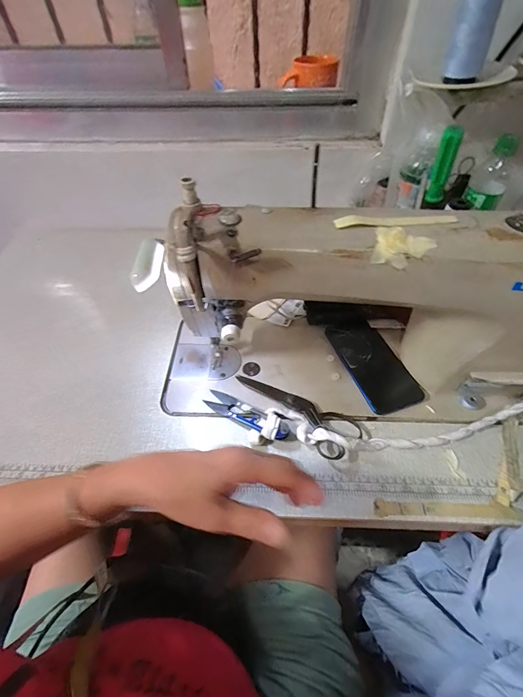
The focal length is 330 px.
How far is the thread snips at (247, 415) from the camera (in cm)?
41.3
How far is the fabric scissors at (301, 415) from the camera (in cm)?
41.2
